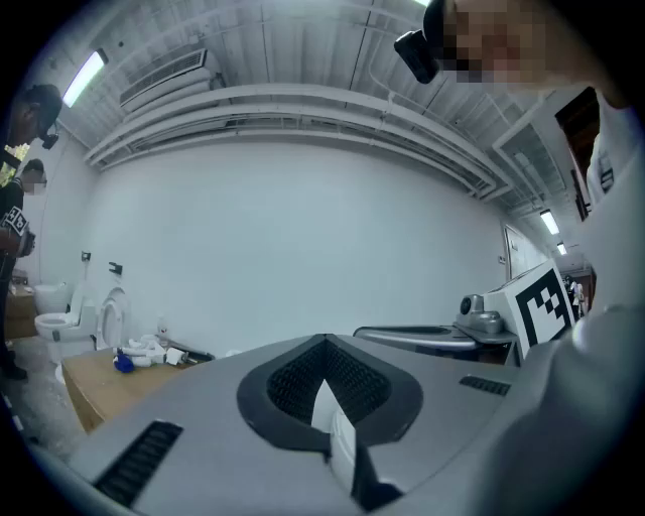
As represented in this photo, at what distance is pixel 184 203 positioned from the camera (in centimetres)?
95.2

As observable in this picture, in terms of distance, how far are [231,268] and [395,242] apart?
3.900 feet

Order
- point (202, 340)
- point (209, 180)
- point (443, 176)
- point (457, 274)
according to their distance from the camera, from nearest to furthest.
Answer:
point (202, 340), point (209, 180), point (457, 274), point (443, 176)

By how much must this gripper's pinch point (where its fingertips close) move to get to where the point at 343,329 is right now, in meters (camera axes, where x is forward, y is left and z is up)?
(0.833, -0.125, -0.413)

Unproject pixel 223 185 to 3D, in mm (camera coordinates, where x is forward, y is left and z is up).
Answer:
(1010, 784, 571)

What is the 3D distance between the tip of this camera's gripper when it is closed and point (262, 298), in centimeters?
91.9

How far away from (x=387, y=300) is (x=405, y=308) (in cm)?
17.1

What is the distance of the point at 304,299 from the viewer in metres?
0.947

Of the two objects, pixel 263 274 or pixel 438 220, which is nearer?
pixel 263 274

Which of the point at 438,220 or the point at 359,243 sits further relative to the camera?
the point at 438,220

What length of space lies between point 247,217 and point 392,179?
123.0 centimetres

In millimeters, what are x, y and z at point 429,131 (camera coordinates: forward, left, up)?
(891, -892, 1060)

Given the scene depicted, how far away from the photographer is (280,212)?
1024 mm

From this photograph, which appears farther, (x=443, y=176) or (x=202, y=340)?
(x=443, y=176)

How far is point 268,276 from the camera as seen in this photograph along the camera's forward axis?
94.3 cm

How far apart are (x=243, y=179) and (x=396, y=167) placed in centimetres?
134.5

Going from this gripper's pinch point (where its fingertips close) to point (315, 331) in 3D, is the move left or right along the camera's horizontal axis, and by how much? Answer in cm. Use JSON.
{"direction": "left", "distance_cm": 5.2}

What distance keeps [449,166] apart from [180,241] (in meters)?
2.528

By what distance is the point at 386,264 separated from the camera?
105.2 cm

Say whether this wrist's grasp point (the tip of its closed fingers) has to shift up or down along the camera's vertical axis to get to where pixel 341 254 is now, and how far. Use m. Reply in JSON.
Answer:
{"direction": "up", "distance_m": 0.079}

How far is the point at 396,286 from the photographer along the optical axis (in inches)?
40.73

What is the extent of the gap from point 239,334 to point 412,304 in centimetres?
124.0

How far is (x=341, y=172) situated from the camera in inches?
44.70

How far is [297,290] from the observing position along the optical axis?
95.1 centimetres

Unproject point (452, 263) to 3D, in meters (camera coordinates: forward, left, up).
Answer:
(1.138, -1.169, -0.048)

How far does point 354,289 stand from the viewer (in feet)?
3.267

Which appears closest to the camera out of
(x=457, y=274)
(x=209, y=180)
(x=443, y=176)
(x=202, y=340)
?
(x=202, y=340)
